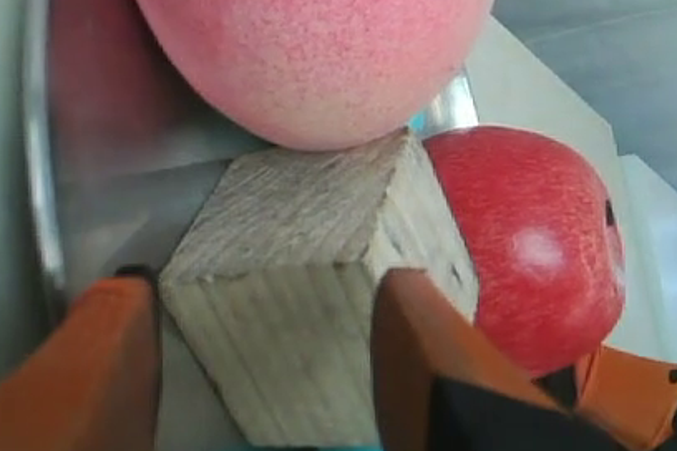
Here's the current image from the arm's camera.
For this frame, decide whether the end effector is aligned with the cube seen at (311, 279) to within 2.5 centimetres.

Yes

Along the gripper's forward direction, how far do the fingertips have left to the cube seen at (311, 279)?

2.9 centimetres

